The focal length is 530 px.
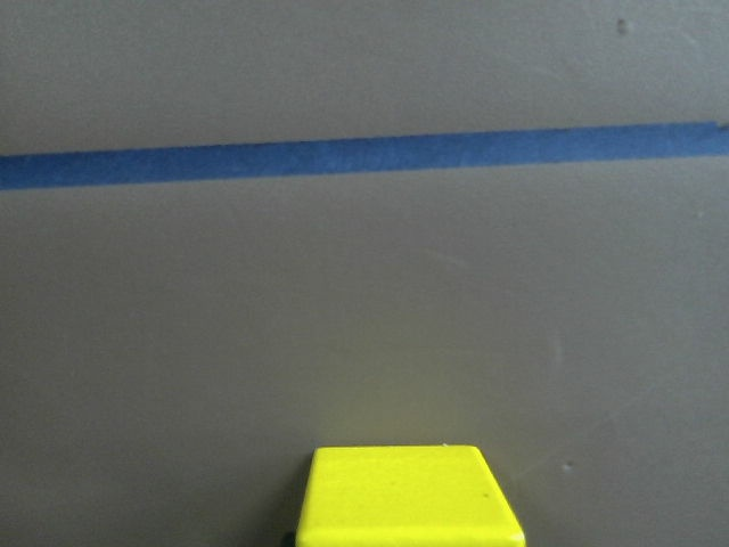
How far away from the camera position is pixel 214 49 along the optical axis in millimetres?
151

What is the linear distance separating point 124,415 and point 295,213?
80mm

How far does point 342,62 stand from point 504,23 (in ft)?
0.155

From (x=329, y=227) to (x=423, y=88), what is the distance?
0.158ft

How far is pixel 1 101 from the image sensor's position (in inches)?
5.96

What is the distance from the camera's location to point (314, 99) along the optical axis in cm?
15.2

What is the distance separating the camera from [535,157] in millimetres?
155

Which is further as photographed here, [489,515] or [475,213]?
[475,213]

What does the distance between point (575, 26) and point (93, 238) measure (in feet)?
0.499

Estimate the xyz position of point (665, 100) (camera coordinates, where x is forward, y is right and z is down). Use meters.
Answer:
(0.153, 0.087, -0.051)

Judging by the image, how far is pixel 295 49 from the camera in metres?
0.151

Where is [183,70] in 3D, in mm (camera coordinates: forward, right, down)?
(151, -52, -59)

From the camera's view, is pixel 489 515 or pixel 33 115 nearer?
pixel 489 515

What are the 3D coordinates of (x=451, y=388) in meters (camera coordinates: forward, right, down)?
(0.160, 0.026, 0.034)

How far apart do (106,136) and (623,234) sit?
154mm

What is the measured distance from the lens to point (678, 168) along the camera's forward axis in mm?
155

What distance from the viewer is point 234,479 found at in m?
0.161

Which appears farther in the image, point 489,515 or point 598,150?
point 598,150

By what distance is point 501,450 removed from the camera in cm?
16.2

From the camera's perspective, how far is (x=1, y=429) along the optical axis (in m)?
0.159

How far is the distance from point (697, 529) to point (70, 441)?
0.195 m
